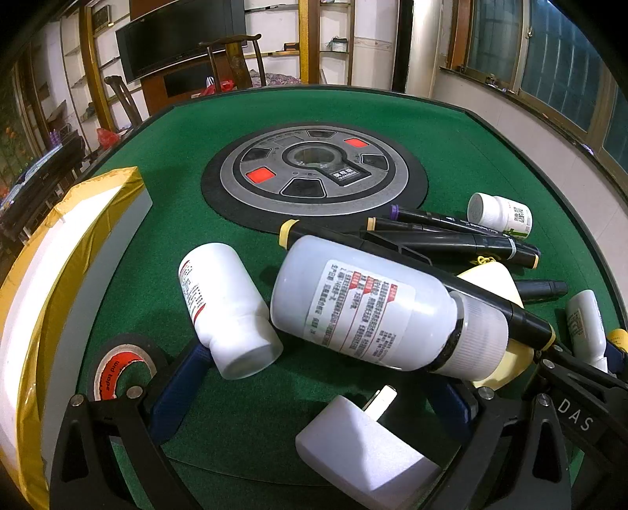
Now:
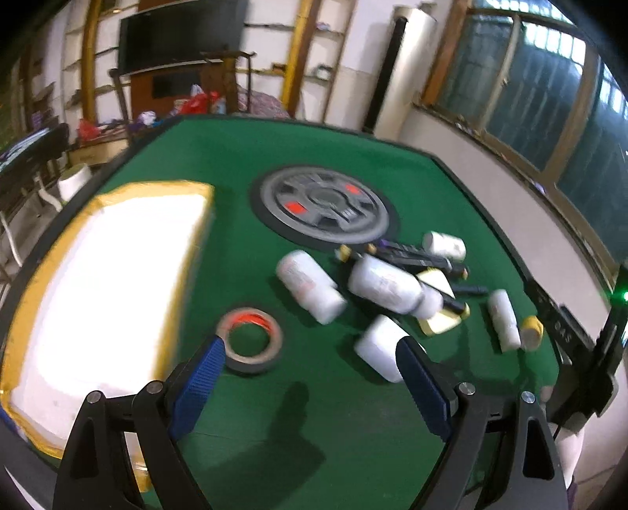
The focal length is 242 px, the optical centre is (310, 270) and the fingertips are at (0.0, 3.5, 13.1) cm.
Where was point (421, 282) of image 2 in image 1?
[459, 290]
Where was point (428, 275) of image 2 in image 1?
[477, 270]
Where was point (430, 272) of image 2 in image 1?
[481, 265]
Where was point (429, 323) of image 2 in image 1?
[475, 383]
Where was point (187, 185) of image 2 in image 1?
[116, 174]
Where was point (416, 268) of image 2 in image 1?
[454, 257]
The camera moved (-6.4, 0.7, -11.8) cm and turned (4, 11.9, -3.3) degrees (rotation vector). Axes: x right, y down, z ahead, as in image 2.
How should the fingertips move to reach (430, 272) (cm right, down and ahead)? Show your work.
In image 1: (481, 265)
Lens distortion: too large to triangulate
Depth by eye ≈ 23.2 cm
Right of the camera ≈ 12.7 cm
Down from the camera ≈ 0.2 cm
From the fingertips = (right, down, depth) - fingertips = (12.7, 0.2, 23.2) - (0.0, 3.5, 13.1) = (12.7, -3.3, 10.1) cm
Between the fingers? no
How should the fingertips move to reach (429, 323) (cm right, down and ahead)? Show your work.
In image 1: (475, 383)
Lens distortion: too large to triangulate
Depth by eye ≈ 21.0 cm
Right of the camera ≈ 11.6 cm
Down from the camera ≈ 5.2 cm
From the fingertips = (right, down, depth) - fingertips = (11.6, 5.2, 21.0) - (0.0, 3.5, 13.1) = (11.6, 1.7, 7.9) cm
Between the fingers? no
